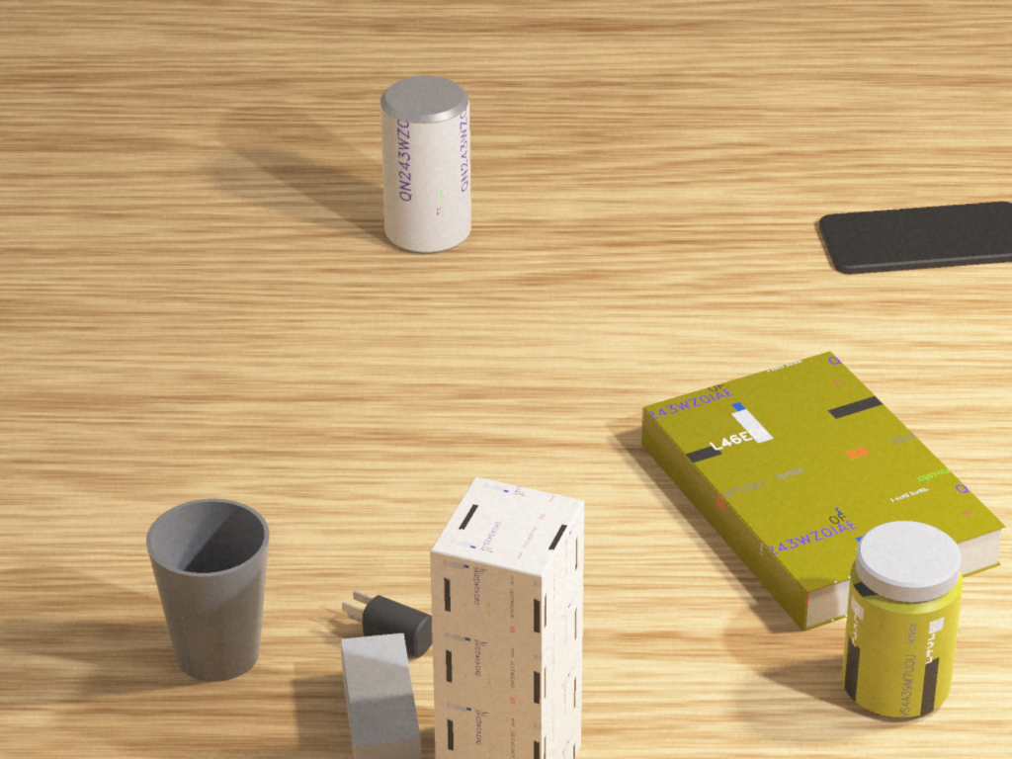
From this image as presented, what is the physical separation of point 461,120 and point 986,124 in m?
0.47

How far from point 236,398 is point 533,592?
1.647 feet

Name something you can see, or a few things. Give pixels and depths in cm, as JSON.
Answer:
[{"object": "plug", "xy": [392, 622], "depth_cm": 179.3}, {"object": "box", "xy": [508, 625], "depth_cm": 160.1}]

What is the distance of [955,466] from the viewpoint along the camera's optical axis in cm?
195.8

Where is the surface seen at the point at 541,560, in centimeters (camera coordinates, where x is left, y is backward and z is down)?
(-1.9, -158.1, 10.0)

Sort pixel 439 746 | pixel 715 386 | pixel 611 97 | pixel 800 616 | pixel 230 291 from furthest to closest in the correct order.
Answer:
pixel 611 97
pixel 230 291
pixel 715 386
pixel 800 616
pixel 439 746

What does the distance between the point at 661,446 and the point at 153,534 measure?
0.38 meters

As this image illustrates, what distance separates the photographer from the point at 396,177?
7.017ft

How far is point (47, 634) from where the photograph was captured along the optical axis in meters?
1.82

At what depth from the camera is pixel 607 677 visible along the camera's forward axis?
1.79 m

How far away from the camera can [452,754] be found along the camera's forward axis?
5.496ft

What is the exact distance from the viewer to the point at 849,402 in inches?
77.30

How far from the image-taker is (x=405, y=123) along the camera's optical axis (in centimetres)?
210.6

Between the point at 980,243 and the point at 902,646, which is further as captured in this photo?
the point at 980,243

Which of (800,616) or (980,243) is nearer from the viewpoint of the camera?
(800,616)

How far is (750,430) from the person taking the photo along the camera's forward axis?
1.94 metres

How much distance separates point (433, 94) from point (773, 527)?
0.47 meters

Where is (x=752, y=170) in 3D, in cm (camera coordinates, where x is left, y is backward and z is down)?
(-19.5, -226.9, -16.5)
